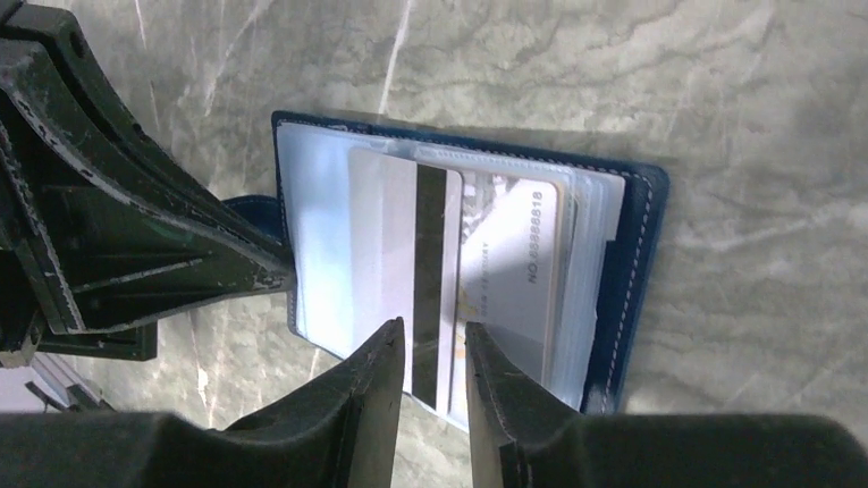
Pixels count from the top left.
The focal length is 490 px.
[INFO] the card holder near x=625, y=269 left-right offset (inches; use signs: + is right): +2
